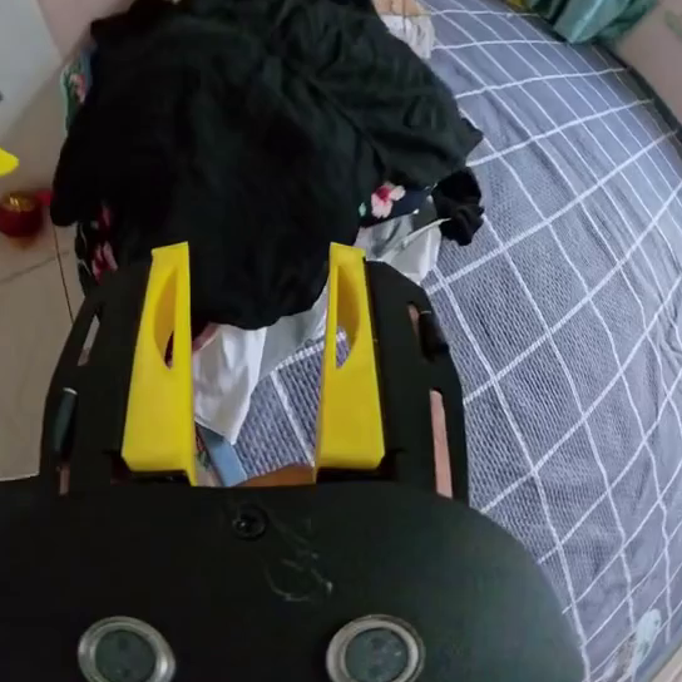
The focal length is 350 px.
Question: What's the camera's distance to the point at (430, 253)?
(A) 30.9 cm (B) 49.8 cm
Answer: (B)

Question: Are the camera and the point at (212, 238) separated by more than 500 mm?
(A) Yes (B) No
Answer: (B)

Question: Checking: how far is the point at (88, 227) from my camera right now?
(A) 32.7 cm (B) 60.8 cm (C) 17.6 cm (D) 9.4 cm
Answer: (A)

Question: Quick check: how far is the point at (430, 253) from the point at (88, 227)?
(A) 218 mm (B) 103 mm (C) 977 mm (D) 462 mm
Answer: (D)

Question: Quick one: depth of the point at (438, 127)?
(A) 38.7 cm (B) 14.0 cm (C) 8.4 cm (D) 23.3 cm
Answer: (A)

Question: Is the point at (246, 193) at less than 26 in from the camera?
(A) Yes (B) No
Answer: (A)

